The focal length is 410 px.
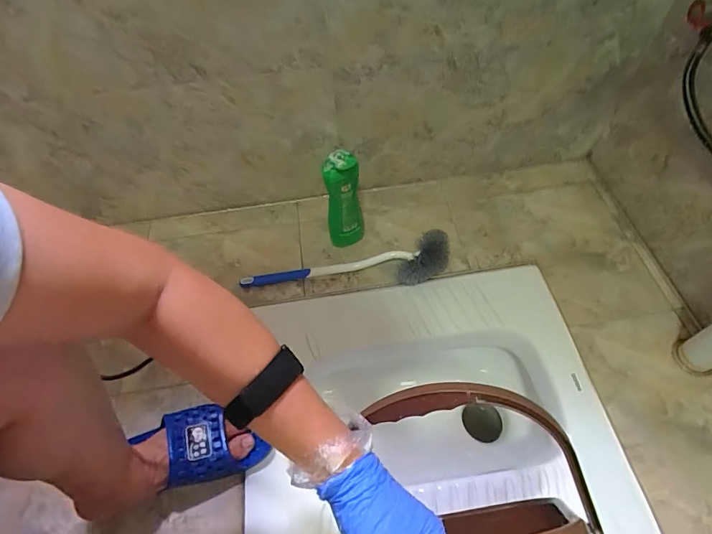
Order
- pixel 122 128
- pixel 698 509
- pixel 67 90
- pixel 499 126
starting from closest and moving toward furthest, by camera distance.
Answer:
pixel 698 509 < pixel 67 90 < pixel 122 128 < pixel 499 126

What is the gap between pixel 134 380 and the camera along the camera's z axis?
655mm

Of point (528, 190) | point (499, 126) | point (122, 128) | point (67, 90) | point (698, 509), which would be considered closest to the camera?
point (698, 509)

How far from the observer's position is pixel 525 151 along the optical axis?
2.728 ft

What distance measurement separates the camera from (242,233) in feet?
2.703

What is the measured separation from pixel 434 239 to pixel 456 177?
225 millimetres

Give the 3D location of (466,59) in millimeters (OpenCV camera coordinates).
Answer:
(174, -327, 638)

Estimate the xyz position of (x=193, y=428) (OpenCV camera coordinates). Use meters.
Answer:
(-0.221, 0.219, 0.553)

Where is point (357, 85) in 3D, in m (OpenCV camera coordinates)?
(0.003, -0.293, 0.656)

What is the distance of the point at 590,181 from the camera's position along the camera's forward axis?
2.654 feet

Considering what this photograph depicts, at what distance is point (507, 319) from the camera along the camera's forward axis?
26.23 inches

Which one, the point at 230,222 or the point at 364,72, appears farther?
the point at 230,222

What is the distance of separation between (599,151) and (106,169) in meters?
0.940

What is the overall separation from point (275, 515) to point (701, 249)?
744 mm

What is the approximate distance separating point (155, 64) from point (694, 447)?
0.943 metres

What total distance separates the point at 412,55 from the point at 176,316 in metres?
0.532

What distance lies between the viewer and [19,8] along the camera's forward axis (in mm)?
527

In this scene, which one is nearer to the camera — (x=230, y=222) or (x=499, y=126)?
(x=499, y=126)

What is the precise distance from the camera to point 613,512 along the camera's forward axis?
521mm

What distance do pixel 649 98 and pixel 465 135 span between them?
324 millimetres

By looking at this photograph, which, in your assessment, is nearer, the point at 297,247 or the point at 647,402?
the point at 647,402

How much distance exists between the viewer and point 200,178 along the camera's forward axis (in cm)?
78.0

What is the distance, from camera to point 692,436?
0.565 meters
